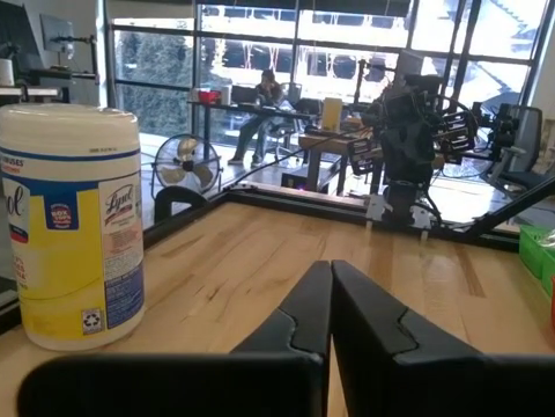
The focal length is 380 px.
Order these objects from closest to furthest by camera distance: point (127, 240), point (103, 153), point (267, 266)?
point (103, 153), point (127, 240), point (267, 266)

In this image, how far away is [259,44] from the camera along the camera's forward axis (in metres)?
4.485

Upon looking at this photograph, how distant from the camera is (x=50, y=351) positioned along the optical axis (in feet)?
1.146

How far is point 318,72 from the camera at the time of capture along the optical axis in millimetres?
4367

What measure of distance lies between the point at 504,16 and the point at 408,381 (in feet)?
16.427

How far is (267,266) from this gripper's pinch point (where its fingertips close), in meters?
0.445

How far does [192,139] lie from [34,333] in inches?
136.07

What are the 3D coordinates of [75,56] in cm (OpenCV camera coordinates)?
(-218.8, -165.6, 420.7)

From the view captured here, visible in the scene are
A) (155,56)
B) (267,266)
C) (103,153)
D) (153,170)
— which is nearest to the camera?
(103,153)

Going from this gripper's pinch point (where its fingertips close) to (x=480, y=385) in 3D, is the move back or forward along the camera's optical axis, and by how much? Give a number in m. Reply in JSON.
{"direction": "back", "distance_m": 0.075}

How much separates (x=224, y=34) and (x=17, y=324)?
187.16 inches

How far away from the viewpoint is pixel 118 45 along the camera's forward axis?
4.929 metres

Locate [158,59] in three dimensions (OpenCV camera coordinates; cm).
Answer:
(-148.6, -187.5, 482.7)

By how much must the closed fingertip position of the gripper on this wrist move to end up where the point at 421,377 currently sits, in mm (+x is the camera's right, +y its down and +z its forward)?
(1, 1, -62)

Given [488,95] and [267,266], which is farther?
[488,95]

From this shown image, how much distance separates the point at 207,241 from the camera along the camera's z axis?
61.8 centimetres

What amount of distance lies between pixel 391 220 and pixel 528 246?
24.0 centimetres

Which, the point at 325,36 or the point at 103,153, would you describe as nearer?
the point at 103,153

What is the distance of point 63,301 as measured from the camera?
33.2 centimetres

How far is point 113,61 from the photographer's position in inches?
196.28

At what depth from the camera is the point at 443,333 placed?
0.063m

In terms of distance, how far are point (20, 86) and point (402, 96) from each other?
382.7cm

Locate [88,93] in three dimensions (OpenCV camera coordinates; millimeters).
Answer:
(-2056, -1257, 4215)

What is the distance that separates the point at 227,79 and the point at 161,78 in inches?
34.79

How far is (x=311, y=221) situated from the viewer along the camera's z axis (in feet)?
2.455

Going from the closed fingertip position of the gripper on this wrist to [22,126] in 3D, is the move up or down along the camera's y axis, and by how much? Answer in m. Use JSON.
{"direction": "up", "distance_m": 0.081}

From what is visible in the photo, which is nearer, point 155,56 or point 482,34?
point 482,34
